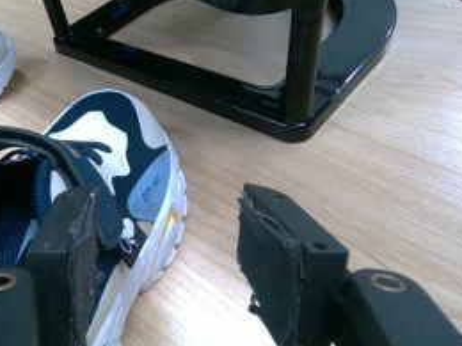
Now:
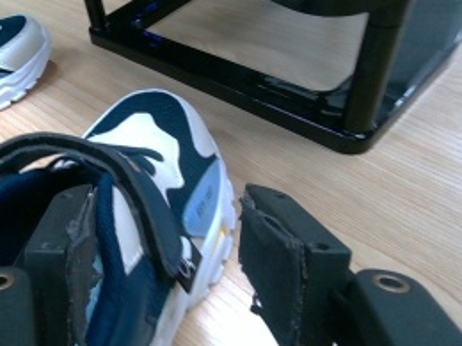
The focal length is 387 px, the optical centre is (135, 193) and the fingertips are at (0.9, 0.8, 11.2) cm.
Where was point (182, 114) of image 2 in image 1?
[132, 110]
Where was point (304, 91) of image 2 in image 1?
[252, 87]
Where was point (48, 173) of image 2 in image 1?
[0, 165]
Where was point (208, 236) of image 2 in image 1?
[157, 221]
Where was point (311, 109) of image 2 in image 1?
[257, 102]
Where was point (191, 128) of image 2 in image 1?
[140, 122]
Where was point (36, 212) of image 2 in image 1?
out of view
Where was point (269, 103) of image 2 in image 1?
[219, 99]
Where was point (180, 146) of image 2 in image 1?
[129, 138]
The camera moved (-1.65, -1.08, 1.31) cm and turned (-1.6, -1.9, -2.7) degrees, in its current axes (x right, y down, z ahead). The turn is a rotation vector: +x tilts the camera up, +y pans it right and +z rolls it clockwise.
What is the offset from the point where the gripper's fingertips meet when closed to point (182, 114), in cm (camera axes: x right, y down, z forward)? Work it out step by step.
Same point in image 1: (132, 110)
Lens distortion: small
Without the rotation = (132, 110) rotated by (1.6, 1.9, 2.7) degrees = (149, 99)
Parallax in x = 149 - 182 = -33 px
Pixels from centre = 149 - 135 = 14 px
Depth = (focal length * move right - pixels from centre * move ahead) / parallax = (387 * (-1.65) - 14 * 1.31) / (-33) = (-638.55 - 18.34) / (-33) = -656.89 / (-33) = 19.9 cm
Right of the camera = (x - centre x) * depth / focal length = (182 - 135) * 19.9 / 387 = 2.4 cm
Down from the camera = (y - centre y) * depth / focal length = (114 - 193) * 19.9 / 387 = -4.1 cm
From the fingertips = (right, down, depth) - fingertips = (2.4, -4.1, 19.9) - (0.9, 0.8, 11.2) = (1.5, -4.9, 8.7) cm
Between the fingers? no
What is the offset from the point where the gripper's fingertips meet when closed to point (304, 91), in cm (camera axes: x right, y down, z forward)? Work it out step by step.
Same point in image 1: (252, 87)
Lens distortion: small
Without the rotation = (252, 87) rotated by (1.6, 1.9, 2.7) degrees = (272, 80)
Parallax in x = 272 - 304 = -32 px
Pixels from centre = 272 - 135 = 137 px
Depth = (focal length * move right - pixels from centre * move ahead) / parallax = (387 * (-1.65) - 137 * 1.31) / (-32) = (-638.55 - 179.47) / (-32) = -818.02 / (-32) = 25.6 cm
Right of the camera = (x - centre x) * depth / focal length = (304 - 135) * 25.6 / 387 = 11.2 cm
Down from the camera = (y - centre y) * depth / focal length = (91 - 193) * 25.6 / 387 = -6.7 cm
From the fingertips = (right, down, depth) - fingertips = (11.2, -6.7, 25.6) - (0.9, 0.8, 11.2) = (10.3, -7.5, 14.4) cm
Between the fingers? no
